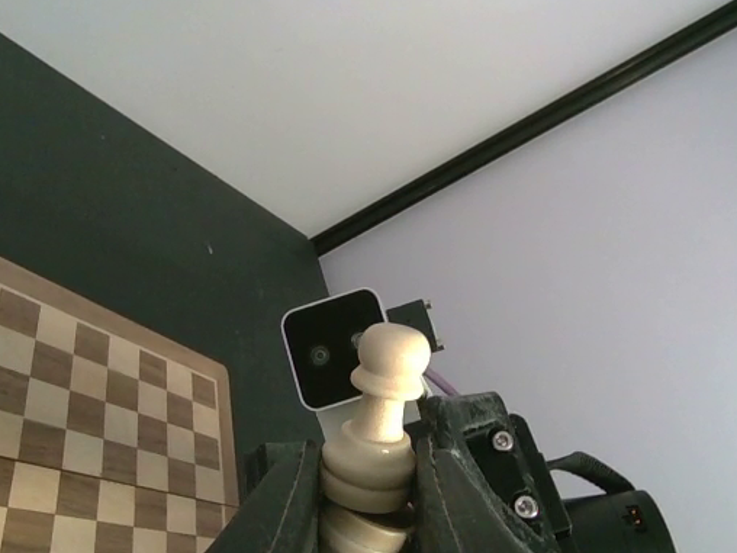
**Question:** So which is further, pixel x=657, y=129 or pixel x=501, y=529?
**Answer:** pixel x=657, y=129

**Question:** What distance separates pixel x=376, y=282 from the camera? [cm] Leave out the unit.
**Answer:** 102.3

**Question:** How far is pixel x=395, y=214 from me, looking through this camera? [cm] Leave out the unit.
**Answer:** 104.8

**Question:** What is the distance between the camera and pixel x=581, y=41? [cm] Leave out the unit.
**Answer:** 84.3

